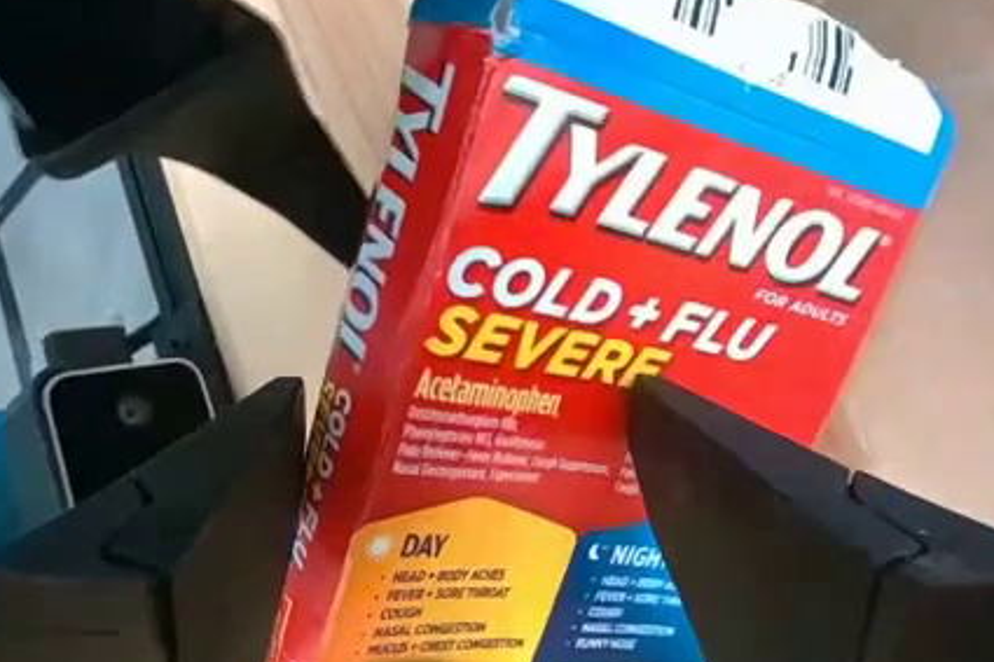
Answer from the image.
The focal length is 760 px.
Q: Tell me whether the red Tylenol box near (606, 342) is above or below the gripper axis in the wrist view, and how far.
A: 18 mm up
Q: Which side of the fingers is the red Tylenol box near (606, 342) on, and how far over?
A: 13 mm right
